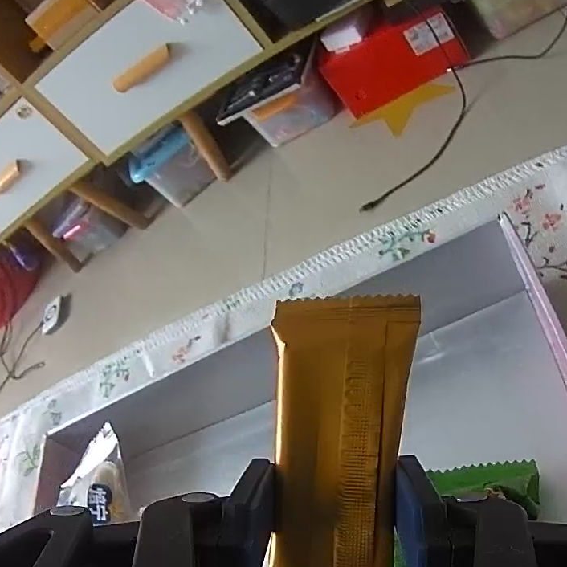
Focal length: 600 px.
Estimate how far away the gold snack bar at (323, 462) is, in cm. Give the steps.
Actual size ≈ 2.5 cm
Edge pixels: (275, 459), (394, 468)
Size in pixels = sqrt((394 - 275)^2 + (468 - 459)^2) = 119 px
Depth = focal length * actual size / size in pixels = 600 * 2.5 / 119 = 12.6 cm
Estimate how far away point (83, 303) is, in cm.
117.1
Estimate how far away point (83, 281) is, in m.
1.22
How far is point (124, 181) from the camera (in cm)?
113.8
